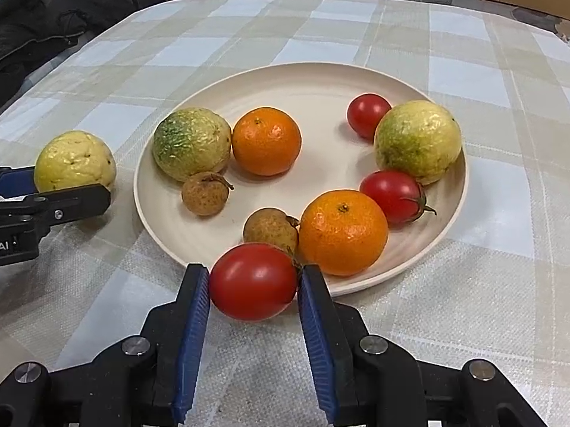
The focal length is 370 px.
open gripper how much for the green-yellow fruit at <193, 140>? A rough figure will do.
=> approximately 5 cm
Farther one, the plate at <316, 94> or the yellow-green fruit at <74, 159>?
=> the plate
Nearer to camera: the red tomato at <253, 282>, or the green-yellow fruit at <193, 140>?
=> the red tomato
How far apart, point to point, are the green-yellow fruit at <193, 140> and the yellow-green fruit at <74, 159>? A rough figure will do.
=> approximately 8 cm
